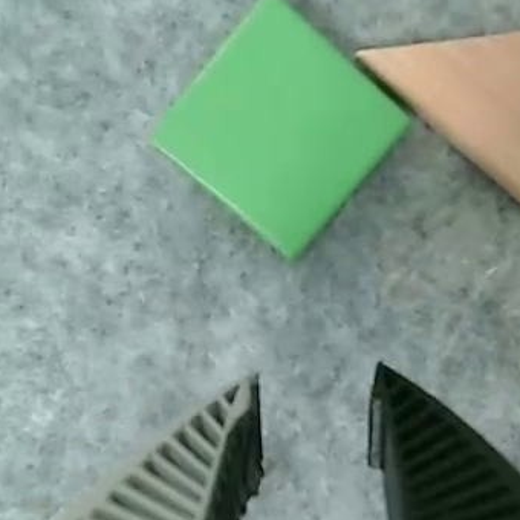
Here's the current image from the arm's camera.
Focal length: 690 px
### Compute the norm of the vector from the green square near (282, 126) to the tan triangle near (476, 87). Use inches.
~1.5 inches

### width check, the green square near (282, 126) vs 2.9 inches: is it wider
(Y/N)
N

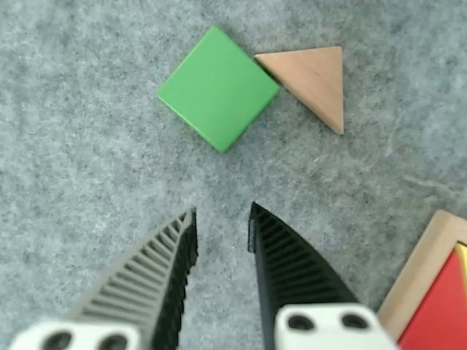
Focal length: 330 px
### Compute the norm of the vector from the green square near (217, 90) to the tan triangle near (310, 73). Use inches.
~1.5 inches

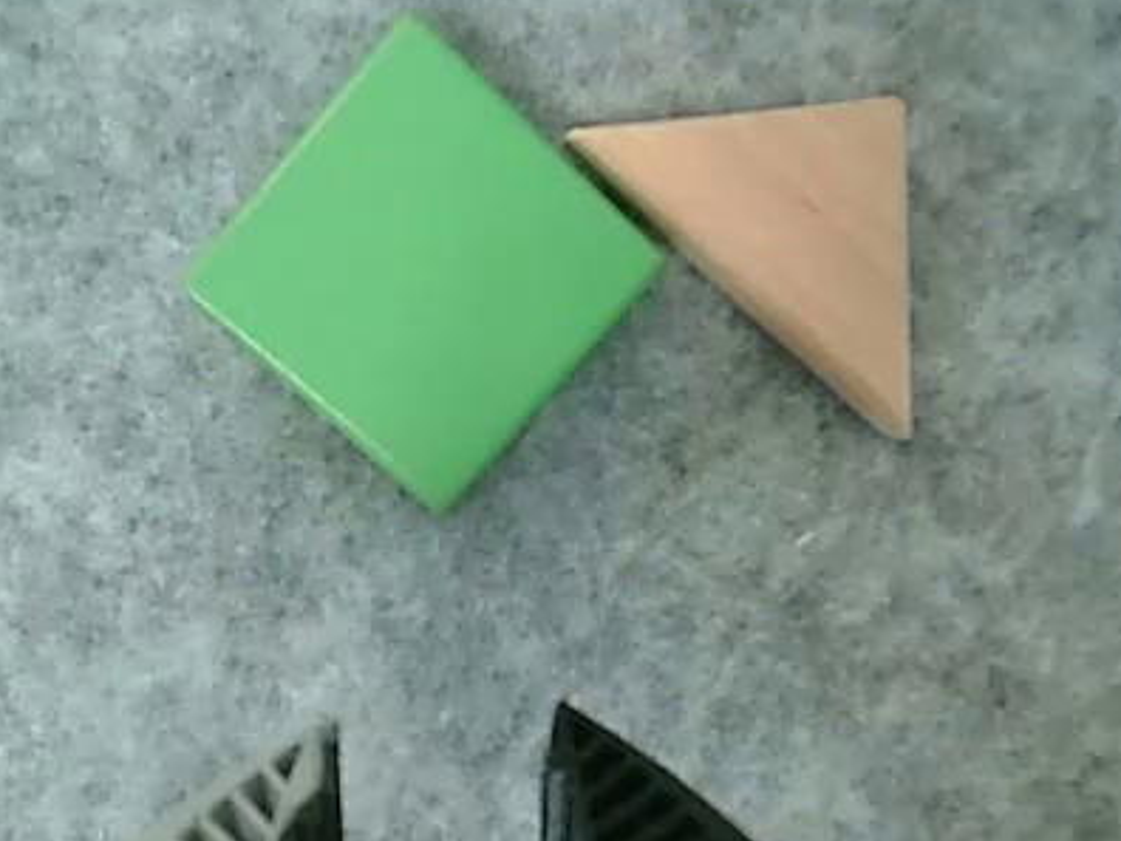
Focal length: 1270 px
### Compute the norm of the vector from the tan triangle near (782, 202) to the green square near (423, 270). Use inches.
~1.5 inches

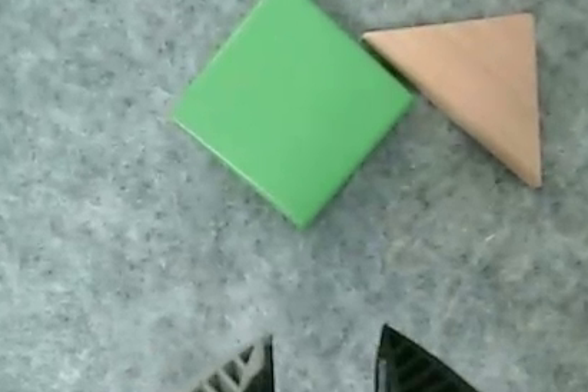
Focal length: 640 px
### Compute the norm of the vector from the green square near (291, 103) to the tan triangle near (475, 67). Use inches.
~1.5 inches

